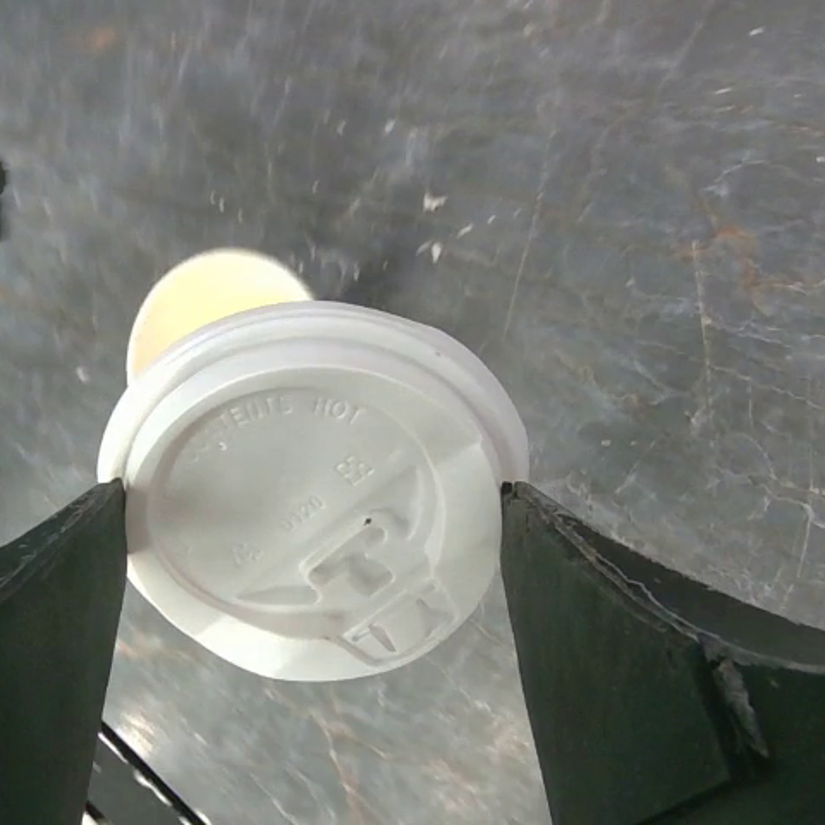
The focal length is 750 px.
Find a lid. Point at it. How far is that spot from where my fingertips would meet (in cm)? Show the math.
Where the fingertips would meet: pixel (314, 498), depth ~ 15.0 cm
Lid: pixel (313, 447), depth ~ 14.4 cm
Forward = object depth - fingertip depth = 14.4 - 15.0 = -0.6 cm
Right of the fingertips ~ 0.0 cm
Down from the fingertips ~ -1.0 cm
Distance = sqrt(forward**2 + right**2 + down**2) = sqrt((-0.6)**2 + 0.0**2 + (-1.0)**2) = 1.2 cm
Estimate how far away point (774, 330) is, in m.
0.32
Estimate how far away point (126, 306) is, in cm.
43.4
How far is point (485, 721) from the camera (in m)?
0.36
